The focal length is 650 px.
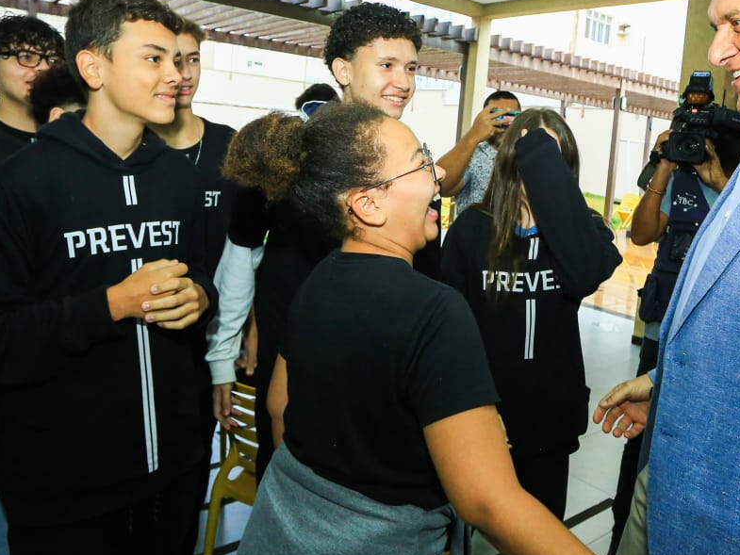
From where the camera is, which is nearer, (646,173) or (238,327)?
(238,327)

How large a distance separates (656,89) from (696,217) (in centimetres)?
825

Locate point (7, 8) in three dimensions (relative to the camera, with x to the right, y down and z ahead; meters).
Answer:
(-2.96, -2.21, 5.31)

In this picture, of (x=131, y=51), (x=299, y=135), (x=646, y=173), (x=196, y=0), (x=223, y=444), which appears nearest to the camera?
(x=299, y=135)

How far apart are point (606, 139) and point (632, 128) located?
228cm

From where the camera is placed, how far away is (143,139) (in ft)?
5.42

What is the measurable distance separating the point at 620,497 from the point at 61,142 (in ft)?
7.82

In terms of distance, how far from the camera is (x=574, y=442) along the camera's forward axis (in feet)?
6.56

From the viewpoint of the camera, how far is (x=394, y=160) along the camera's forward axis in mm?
1231

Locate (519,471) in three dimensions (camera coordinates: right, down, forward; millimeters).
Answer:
(451, 579, 1982)

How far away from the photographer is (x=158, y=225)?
1.60 m

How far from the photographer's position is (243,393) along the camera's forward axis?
2310 mm

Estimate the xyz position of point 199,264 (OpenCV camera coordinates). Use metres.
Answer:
(-0.46, -0.04, 1.78)

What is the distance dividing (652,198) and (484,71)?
209 inches

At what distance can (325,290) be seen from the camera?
3.81 ft

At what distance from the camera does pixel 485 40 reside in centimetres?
775

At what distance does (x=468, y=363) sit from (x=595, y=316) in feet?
21.7

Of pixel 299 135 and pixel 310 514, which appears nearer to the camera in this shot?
pixel 310 514

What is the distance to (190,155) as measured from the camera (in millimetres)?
2668

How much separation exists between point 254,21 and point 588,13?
18822 millimetres

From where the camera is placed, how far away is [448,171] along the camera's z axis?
2681 mm

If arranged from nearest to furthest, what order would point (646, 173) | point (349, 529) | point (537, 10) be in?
point (349, 529) → point (646, 173) → point (537, 10)

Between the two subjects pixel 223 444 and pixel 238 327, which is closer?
pixel 238 327
